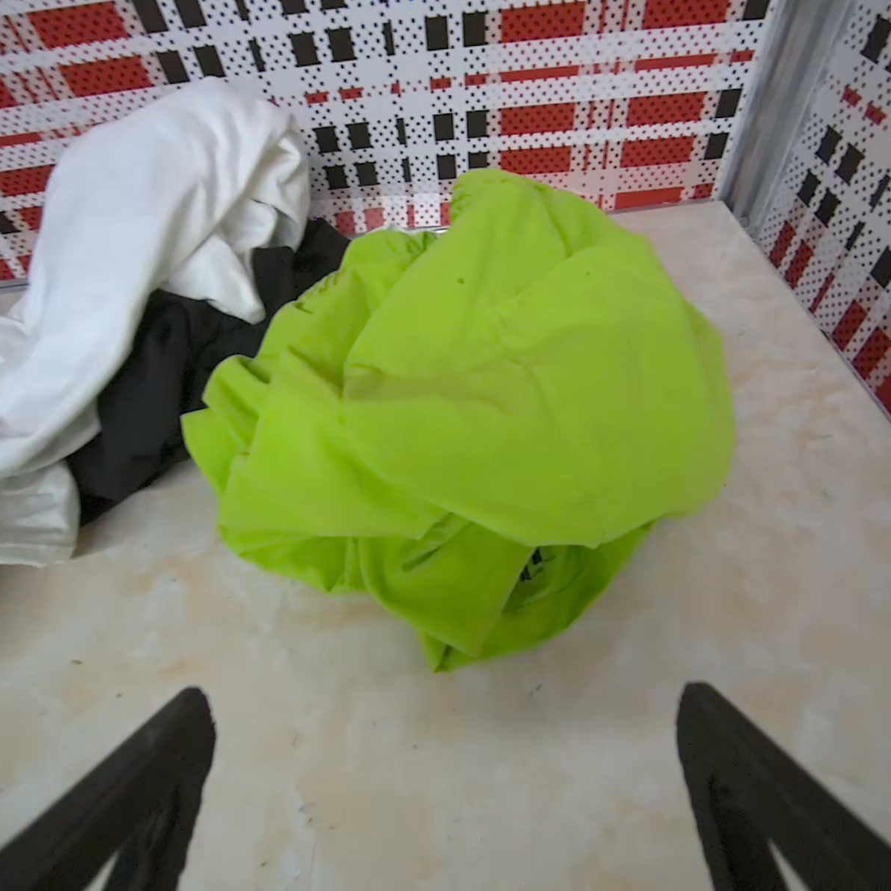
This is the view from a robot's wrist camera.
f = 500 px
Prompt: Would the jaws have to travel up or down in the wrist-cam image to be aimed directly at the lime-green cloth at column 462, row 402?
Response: Up.

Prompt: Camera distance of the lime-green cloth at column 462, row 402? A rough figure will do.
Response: 19 cm.

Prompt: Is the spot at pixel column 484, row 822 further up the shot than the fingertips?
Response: No.

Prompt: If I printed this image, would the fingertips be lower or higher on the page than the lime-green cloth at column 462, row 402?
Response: Lower.

